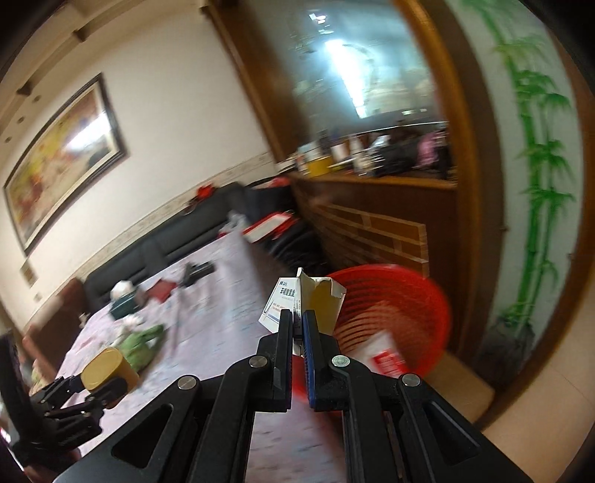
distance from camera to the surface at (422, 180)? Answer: 39.2 centimetres
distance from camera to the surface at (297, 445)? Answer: 16.9 centimetres
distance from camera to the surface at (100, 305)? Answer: 143.4 centimetres
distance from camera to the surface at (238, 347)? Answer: 32.2 centimetres
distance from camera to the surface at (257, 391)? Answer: 6.8 centimetres
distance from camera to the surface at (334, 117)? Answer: 78.9 centimetres
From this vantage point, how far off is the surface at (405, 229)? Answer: 52.0 centimetres
